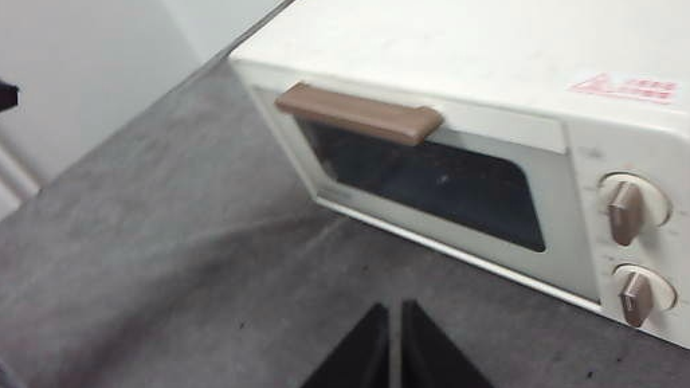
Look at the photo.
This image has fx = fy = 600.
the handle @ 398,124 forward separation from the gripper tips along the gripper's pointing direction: 24.7 cm
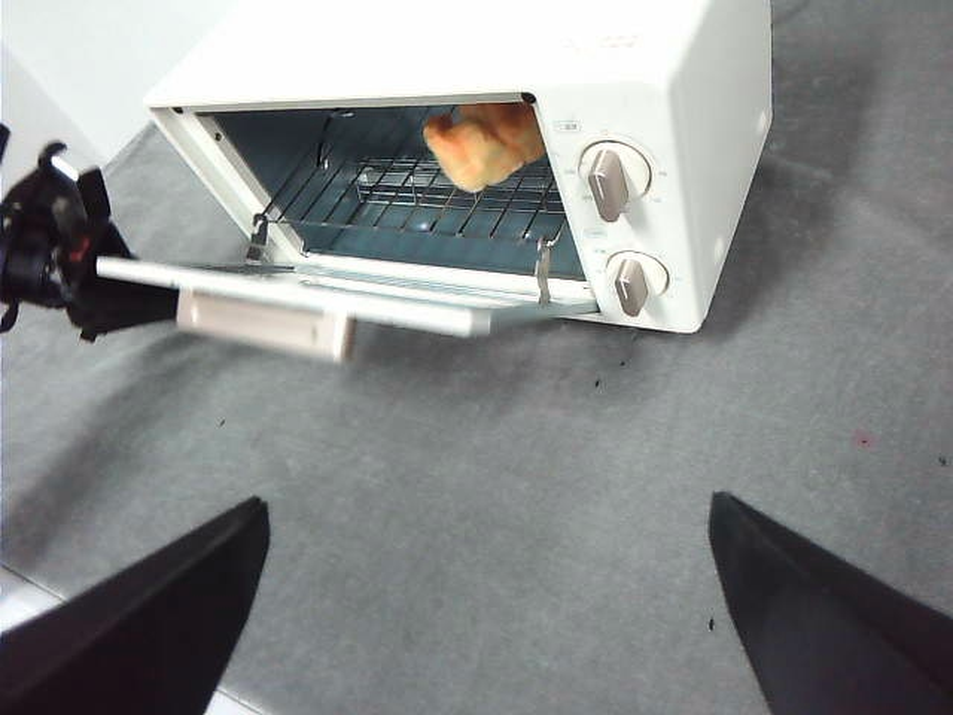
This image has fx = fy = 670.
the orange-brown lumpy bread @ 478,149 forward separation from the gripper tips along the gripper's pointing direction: 31.2 cm
